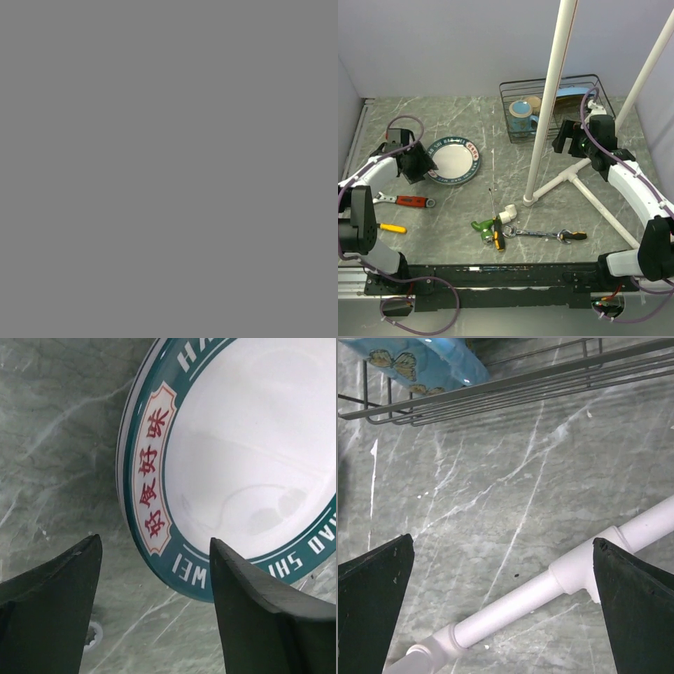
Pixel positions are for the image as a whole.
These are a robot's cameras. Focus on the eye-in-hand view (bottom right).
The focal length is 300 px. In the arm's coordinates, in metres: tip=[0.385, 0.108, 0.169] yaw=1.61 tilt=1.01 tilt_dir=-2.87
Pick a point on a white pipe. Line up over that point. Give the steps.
White pipe: at (645, 527)
Spot straight below the gripper: (563, 538)
Error right in the picture ~ 0.073 m
Error up in the picture ~ 0.009 m
Picture right, in the arm's axes = (cos(yaw), sin(yaw)) = (cos(1.61), sin(1.61)) = (-0.039, 0.999)
Picture up, in the arm's axes = (-sin(yaw), cos(yaw)) = (-0.999, -0.039)
Move = error right * picture right + error up * picture up = 0.073 * (-0.039, 0.999) + 0.009 * (-0.999, -0.039) = (-0.012, 0.073) m
New position = tip + move = (0.385, 0.108) + (-0.012, 0.073) = (0.373, 0.181) m
Distance to move = sqrt((-0.012)**2 + 0.073**2) = 0.074 m
Lined up before moving (within 0.02 m)? 0.074 >= 0.02, so no
